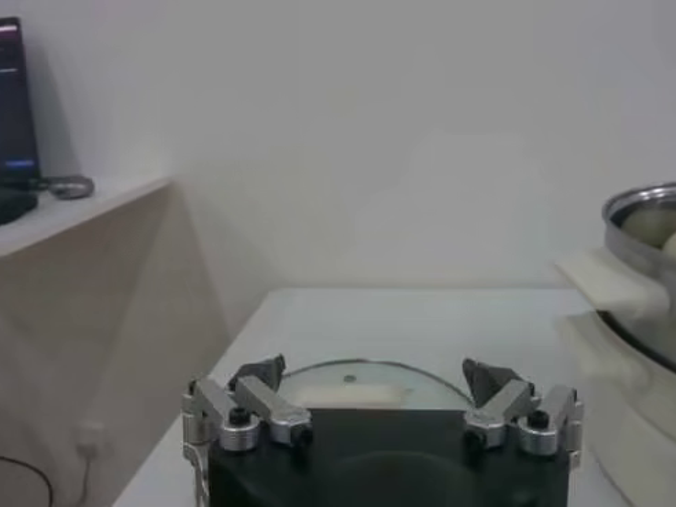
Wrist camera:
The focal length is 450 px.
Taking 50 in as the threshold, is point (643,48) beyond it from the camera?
No.
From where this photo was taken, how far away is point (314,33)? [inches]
Roughly 25.9 in.
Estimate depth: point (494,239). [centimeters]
Roughly 70.3 cm.
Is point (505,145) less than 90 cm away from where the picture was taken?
Yes.
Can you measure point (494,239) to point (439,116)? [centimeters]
Roughly 20.8 cm.
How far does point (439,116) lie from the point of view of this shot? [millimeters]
Roughly 661 mm.
